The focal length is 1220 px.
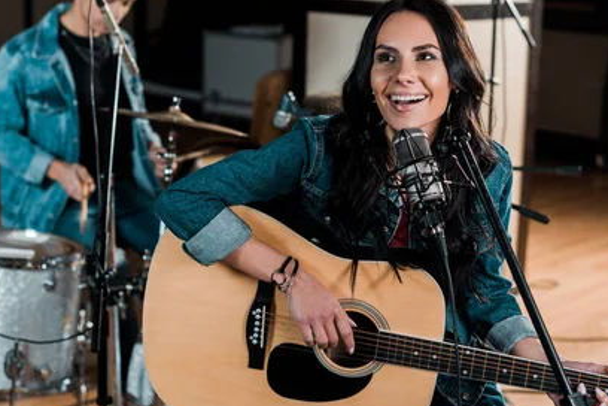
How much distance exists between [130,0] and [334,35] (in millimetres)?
1381

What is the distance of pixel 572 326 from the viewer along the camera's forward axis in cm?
463

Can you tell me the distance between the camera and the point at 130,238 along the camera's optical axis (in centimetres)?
371

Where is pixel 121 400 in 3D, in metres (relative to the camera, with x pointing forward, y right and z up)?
(3.26, -0.49, -0.52)

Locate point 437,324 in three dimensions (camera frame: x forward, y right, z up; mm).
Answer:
(2274, 248, -226)

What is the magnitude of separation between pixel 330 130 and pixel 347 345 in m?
0.44

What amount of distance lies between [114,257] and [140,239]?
0.73 metres

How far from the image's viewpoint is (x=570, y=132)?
7719 mm

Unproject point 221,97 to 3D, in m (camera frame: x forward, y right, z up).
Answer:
(8.68, -0.59, 0.75)

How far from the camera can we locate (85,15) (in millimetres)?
3596

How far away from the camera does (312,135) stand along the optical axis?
94.4 inches

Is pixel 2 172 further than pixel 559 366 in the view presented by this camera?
Yes

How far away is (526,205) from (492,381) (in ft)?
9.11

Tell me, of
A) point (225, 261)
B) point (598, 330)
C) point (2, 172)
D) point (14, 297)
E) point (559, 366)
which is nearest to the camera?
point (559, 366)

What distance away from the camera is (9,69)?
358 centimetres

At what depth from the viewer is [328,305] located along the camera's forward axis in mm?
2205

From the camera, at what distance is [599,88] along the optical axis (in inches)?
295

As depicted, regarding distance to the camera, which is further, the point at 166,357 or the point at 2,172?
the point at 2,172

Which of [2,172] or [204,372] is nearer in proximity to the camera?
[204,372]

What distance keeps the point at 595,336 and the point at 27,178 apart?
2196 millimetres

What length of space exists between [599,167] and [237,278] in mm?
5505

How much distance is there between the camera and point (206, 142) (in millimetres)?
4131

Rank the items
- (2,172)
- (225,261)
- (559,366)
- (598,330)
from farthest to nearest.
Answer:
(598,330)
(2,172)
(225,261)
(559,366)
